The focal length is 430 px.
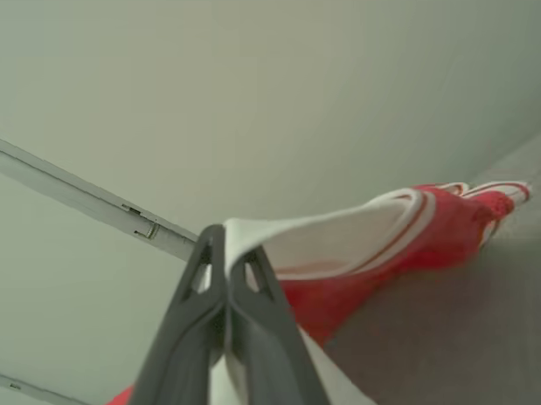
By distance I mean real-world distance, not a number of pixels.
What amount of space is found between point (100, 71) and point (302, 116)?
248mm

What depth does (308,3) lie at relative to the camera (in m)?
0.428

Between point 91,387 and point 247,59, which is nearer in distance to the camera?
point 247,59

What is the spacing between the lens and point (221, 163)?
581 millimetres

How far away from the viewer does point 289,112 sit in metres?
0.516

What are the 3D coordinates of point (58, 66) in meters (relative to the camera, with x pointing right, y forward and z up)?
(-0.259, 0.500, 0.167)

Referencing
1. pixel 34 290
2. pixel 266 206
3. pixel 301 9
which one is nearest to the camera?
pixel 301 9

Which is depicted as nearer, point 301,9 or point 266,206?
point 301,9

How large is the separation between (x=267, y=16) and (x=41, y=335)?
35.53 inches

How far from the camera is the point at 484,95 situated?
485 millimetres

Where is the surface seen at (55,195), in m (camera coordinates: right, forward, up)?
(-0.343, 0.654, 0.011)

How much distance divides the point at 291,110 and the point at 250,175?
11.5 cm

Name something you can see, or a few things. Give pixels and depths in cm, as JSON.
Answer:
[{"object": "pale wall", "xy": [176, 20], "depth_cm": 45.4}]

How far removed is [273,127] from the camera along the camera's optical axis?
533 millimetres

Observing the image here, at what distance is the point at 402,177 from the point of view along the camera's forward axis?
572mm

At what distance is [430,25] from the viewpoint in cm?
43.5

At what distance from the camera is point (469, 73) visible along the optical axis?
46.8cm

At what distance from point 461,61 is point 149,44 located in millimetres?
327
